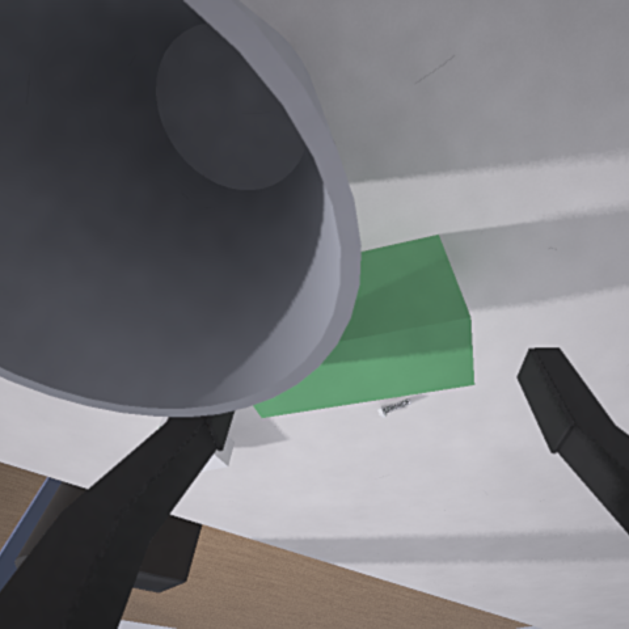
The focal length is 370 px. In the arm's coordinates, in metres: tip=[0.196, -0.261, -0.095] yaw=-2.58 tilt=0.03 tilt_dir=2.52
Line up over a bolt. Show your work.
Bolt: pixel (393, 406)
Going straight down, the gripper lands at: (381, 358)
Error right in the image: about 0.016 m
Error up in the image: about -0.098 m
Image right, in the arm's axes = (cos(yaw), sin(yaw)) = (cos(-2.58), sin(-2.58)) = (-0.846, -0.533)
Image up, in the arm's axes = (-sin(yaw), cos(yaw)) = (0.533, -0.846)
Move = error right * image right + error up * image up = 0.016 * (-0.846, -0.533) + (-0.098) * (0.533, -0.846) = (-0.066, 0.074) m
Target = tip + move = (0.196, -0.261) + (-0.066, 0.074) = (0.130, -0.187) m
Length of the move = sqrt((-0.066)^2 + 0.074^2) = 0.099 m
Lined up before moving (within 0.02 m)? 0.099 >= 0.02, so no
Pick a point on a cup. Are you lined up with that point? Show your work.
Cup: pixel (134, 203)
Going straight down, the gripper lands at: (381, 358)
Error right in the image: about -0.073 m
Error up in the image: about 0.049 m
Image right, in the arm's axes = (cos(yaw), sin(yaw)) = (cos(-2.58), sin(-2.58)) = (-0.846, -0.533)
Image up, in the arm's axes = (-sin(yaw), cos(yaw)) = (0.533, -0.846)
Move = error right * image right + error up * image up = -0.073 * (-0.846, -0.533) + 0.049 * (0.533, -0.846) = (0.088, -0.003) m
Target = tip + move = (0.196, -0.261) + (0.088, -0.003) = (0.284, -0.264) m
Length of the move = sqrt(0.088^2 + (-0.003)^2) = 0.088 m
Lined up (within 0.02 m)? 0.088 >= 0.02, so no
